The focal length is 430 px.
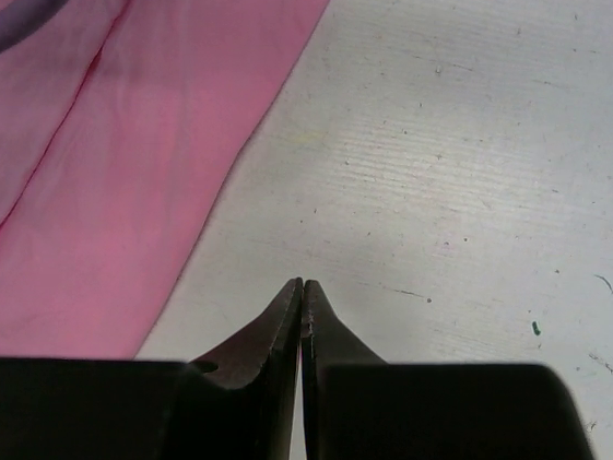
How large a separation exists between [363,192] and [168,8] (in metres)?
0.17

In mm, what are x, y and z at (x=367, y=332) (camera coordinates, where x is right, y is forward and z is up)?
(37, 252, -61)

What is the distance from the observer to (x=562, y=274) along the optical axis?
0.23 metres

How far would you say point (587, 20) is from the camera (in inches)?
9.01

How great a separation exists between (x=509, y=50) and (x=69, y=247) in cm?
29.5

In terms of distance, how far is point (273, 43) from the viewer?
25.8 cm

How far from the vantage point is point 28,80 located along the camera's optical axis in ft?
0.94

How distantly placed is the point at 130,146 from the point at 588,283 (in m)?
0.28

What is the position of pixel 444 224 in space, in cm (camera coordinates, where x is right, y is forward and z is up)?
(7.9, 24.4, 0.3)

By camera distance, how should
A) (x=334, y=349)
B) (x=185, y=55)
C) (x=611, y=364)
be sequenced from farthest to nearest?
(x=185, y=55), (x=611, y=364), (x=334, y=349)

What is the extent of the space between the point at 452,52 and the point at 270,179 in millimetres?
127

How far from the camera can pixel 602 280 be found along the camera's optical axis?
0.23m

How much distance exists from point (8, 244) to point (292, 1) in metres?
0.24

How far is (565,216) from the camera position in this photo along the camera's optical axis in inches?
9.14

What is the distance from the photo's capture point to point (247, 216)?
10.37 inches

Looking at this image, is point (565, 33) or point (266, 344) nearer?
point (266, 344)

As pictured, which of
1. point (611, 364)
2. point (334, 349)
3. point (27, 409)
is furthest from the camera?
point (611, 364)

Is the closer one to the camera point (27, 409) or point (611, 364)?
point (27, 409)

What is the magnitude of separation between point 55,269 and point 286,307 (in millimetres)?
234

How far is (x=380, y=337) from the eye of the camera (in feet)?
0.82

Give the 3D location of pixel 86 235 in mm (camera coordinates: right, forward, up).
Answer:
(-143, 281, -4)

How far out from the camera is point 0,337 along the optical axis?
11.45 inches

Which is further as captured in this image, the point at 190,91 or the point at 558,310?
the point at 190,91
